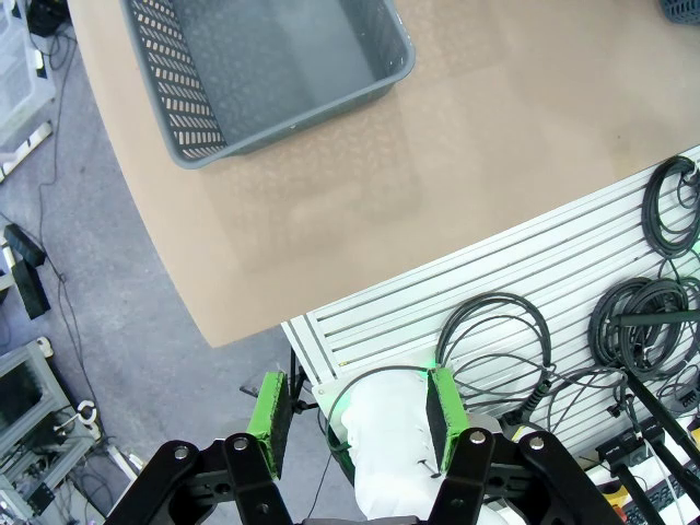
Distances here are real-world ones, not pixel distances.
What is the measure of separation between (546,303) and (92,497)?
2.74m

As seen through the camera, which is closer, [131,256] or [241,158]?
[241,158]

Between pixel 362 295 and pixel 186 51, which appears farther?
pixel 362 295

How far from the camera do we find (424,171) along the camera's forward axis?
0.43 meters

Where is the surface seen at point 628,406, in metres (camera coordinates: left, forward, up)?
(-0.566, 0.617, -0.286)

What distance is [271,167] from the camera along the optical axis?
17.10 inches

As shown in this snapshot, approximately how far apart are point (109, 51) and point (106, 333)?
1465 mm

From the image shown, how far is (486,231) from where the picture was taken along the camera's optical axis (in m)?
0.44

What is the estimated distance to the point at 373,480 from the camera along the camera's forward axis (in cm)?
43.3

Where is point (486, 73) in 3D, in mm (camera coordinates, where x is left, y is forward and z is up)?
(-156, 392, 215)

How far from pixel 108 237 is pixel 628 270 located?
168.6 cm

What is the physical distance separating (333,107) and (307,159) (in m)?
0.14

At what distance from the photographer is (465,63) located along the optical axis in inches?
15.39

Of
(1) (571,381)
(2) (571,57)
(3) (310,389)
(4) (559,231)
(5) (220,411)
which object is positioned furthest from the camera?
(5) (220,411)

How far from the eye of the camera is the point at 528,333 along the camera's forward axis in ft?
2.02

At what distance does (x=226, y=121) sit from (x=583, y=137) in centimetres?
42.3

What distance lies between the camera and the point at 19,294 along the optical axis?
1504 mm

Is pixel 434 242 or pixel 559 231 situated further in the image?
pixel 559 231

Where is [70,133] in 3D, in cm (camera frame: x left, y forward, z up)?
(114.8, 129.2, 54.0)

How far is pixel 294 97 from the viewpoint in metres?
0.41

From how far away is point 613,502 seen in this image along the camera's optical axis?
59.8 cm

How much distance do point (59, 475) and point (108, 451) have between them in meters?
0.39

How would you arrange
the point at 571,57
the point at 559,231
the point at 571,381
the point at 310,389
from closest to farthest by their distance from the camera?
the point at 571,57 < the point at 559,231 < the point at 571,381 < the point at 310,389
